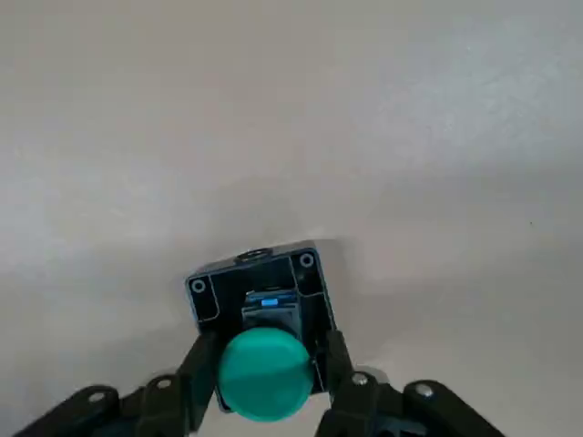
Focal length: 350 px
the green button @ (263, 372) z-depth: 14.6 cm
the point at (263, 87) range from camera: 20.5 cm
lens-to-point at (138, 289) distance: 21.7 cm
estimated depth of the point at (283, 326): 16.4 cm
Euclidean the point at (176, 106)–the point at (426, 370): 21.9 cm
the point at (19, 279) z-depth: 22.0 cm
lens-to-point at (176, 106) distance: 20.8 cm
